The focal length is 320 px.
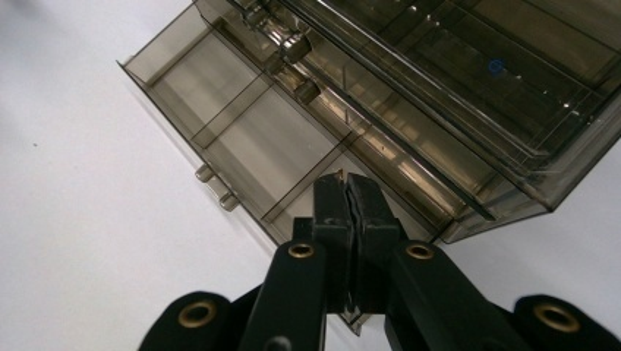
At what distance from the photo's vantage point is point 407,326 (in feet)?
0.218

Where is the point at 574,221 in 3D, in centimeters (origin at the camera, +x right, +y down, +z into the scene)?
(14.4, 2.4, 17.1)

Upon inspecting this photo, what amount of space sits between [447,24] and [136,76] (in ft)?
0.721

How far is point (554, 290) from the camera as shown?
16.4 cm

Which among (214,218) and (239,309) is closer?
(239,309)

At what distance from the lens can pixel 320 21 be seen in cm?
11.1

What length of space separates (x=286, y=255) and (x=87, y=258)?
20.5 cm

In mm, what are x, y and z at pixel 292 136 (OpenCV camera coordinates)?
(-11, -26, 211)

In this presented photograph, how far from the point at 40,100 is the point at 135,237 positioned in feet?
0.503

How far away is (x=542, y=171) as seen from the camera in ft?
0.282

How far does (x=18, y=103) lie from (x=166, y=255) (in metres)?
0.193

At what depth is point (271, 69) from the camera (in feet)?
0.543

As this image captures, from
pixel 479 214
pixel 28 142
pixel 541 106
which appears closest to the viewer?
pixel 479 214

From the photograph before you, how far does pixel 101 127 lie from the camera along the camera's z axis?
23.9 centimetres

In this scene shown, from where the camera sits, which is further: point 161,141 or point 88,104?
point 88,104

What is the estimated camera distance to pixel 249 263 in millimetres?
193

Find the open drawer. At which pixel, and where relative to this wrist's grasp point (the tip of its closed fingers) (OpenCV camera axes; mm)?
[242, 139], offset (-54, -33, 104)

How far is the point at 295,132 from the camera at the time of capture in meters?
0.211
